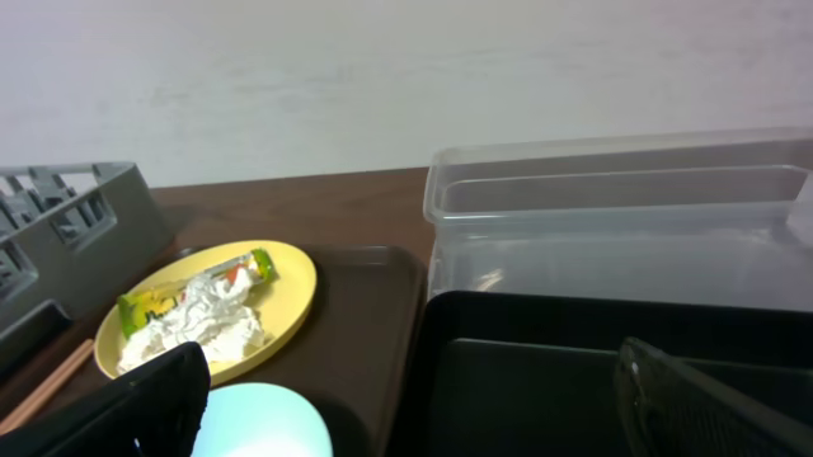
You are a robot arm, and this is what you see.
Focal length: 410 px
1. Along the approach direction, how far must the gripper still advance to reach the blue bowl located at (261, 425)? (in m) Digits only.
0.104
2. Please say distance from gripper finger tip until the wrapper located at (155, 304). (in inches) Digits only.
13.8
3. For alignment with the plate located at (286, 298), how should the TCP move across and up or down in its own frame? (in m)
left 0.108, then down 0.146
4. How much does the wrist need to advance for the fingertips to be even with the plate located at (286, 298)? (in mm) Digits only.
243
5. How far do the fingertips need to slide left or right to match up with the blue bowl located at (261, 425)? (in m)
left 0.087
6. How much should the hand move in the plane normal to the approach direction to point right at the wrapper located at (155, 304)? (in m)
left 0.221, then down 0.143
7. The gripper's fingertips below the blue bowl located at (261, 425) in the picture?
no
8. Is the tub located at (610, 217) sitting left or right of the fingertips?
right
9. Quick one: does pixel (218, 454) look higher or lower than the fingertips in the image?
lower
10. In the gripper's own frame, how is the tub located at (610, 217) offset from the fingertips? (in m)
right 0.181, then down 0.072, then forward 0.261
